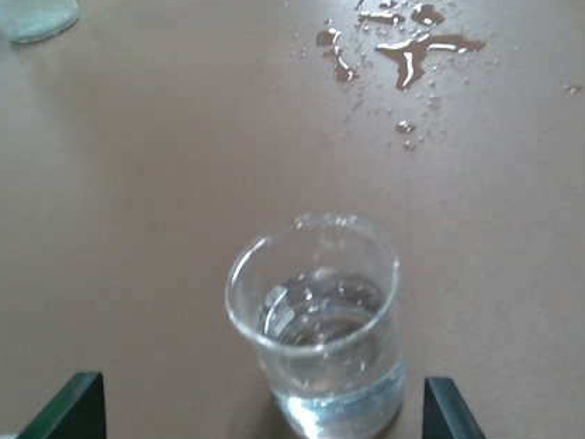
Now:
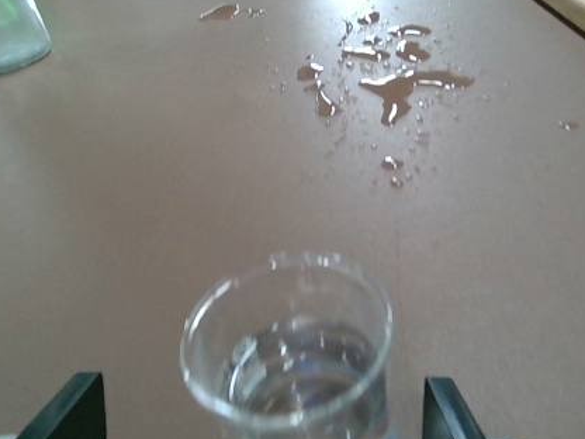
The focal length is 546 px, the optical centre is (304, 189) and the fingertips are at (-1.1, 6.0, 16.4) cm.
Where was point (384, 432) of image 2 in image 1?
[392, 364]
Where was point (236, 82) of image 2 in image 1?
[258, 48]
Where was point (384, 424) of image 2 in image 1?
[392, 356]
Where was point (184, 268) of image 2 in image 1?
[221, 227]
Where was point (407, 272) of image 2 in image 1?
[416, 229]
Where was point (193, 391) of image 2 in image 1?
[237, 327]
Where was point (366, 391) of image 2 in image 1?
[377, 325]
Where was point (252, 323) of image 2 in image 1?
[282, 273]
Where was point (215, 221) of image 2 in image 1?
[245, 185]
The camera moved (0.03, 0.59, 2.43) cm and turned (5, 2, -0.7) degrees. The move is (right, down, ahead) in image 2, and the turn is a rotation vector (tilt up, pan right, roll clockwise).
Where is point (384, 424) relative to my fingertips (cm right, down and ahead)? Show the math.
Match in image 1: (392, 356)
Lens distortion: small
With the camera's turn undone = (392, 356) rotated by (-5, -2, 0.7) degrees = (373, 410)
Disparity in y = 410 − 424 = -14 px
Pixels from centre = 410 − 189 = 221 px
Depth = (focal length × move down − pixels from centre × move ahead) ÷ disparity = (546 × 0.59 − 221 × 2.43) ÷ (-14) = (322.14 − 537.03) ÷ (-14) = -214.89 ÷ (-14) = 15.3 cm
Right of the camera = (x − centre x) × depth ÷ focal length = (384 − 304) × 15.3 ÷ 546 = 2.2 cm
Down from the camera = (y − centre y) × depth ÷ focal length = (424 − 189) × 15.3 ÷ 546 = 6.6 cm
Offset = (right, down, depth) − fingertips = (2.2, 6.6, 15.3) − (-1.1, 6.0, 16.4) = (3.3, 0.6, -1.1) cm
Between the fingers? maybe
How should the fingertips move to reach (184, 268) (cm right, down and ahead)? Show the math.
Match in image 1: (221, 227)
Lens distortion: small, but the parallax is too slight for a reliable depth
Depth by eye ≈ 23.4 cm
Right of the camera = (x − centre x) × depth ÷ focal length = (184 − 304) × 23.4 ÷ 546 = -5.1 cm
Down from the camera = (y − centre y) × depth ÷ focal length = (268 − 189) × 23.4 ÷ 546 = 3.4 cm
Offset = (right, down, depth) − fingertips = (-5.1, 3.4, 23.4) − (-1.1, 6.0, 16.4) = (-4.0, -2.6, 7.0) cm
Between the fingers? no
